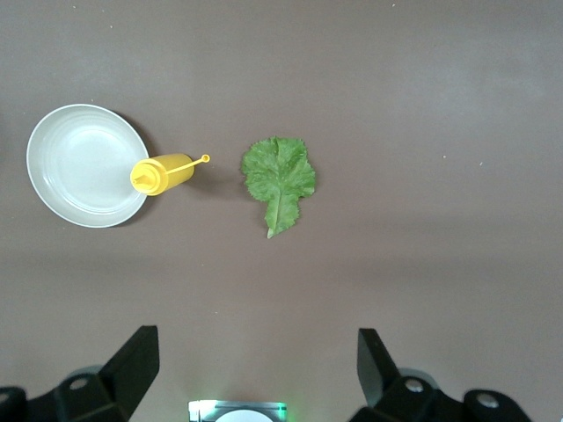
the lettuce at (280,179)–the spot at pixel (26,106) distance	42.7 cm
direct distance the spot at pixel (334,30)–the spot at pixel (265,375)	62.7 cm
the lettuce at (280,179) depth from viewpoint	55.7 cm
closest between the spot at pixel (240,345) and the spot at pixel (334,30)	The spot at pixel (334,30)
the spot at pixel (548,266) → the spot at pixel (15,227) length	95.4 cm
